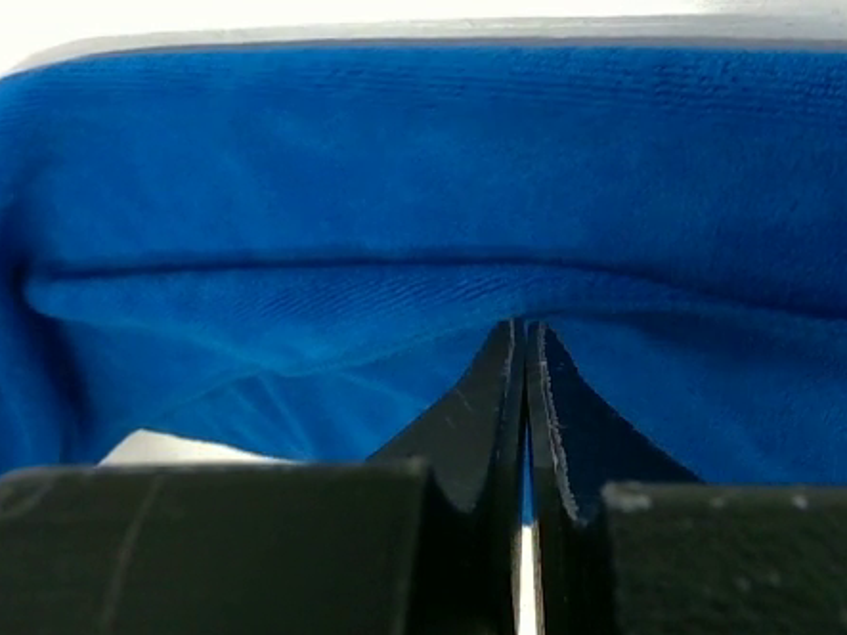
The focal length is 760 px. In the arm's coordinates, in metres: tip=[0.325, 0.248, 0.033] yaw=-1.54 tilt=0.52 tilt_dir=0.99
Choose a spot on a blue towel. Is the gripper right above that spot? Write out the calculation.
Blue towel: pixel (826, 266)
Going straight down, the gripper lands at: (545, 313)
Gap right in the picture ≈ 0.051 m
Gap up in the picture ≈ 0.022 m
Picture right, in the arm's axes = (cos(yaw), sin(yaw)) = (cos(-1.54), sin(-1.54)) = (0.031, -1.000)
Picture up, in the arm's axes = (-sin(yaw), cos(yaw)) = (1.000, 0.031)
Move = gap right × picture right + gap up × picture up = 0.051 × (0.031, -1.000) + 0.022 × (1.000, 0.031) = (0.024, -0.050) m
New position = tip + move = (0.325, 0.248) + (0.024, -0.050) = (0.349, 0.198) m
Length of the move = √(0.024² + (-0.050)²) = 0.055 m
Lined up (within 0.02 m)? 0.055 ≥ 0.02, so no
